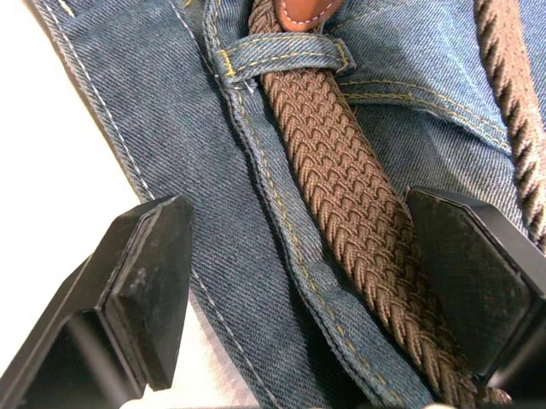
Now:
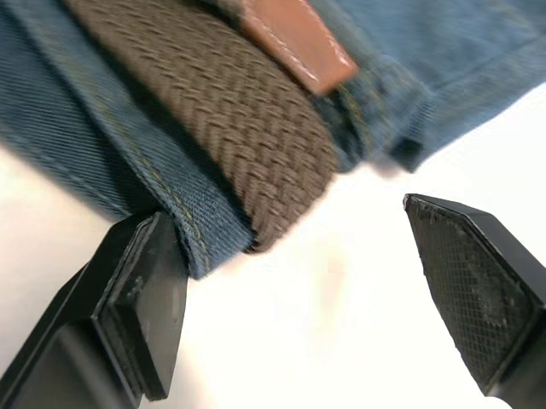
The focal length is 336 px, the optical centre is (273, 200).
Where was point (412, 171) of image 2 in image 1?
out of view
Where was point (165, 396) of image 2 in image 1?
on the gripper
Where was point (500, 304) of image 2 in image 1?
on the gripper
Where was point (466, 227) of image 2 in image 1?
on the gripper
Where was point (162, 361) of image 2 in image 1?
on the gripper
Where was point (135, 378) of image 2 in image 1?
on the gripper
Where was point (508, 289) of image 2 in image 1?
on the gripper
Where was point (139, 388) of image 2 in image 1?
on the gripper
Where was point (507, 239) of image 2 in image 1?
on the gripper
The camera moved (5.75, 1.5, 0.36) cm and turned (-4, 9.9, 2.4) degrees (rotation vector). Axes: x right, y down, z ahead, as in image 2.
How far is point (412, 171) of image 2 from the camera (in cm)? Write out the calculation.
Match in image 1: out of view, so can't triangulate
Depth ≈ 13.8 cm
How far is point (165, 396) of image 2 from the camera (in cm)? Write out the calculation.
Match in image 1: it moves with the camera, so can't triangulate
Depth ≈ 6.8 cm
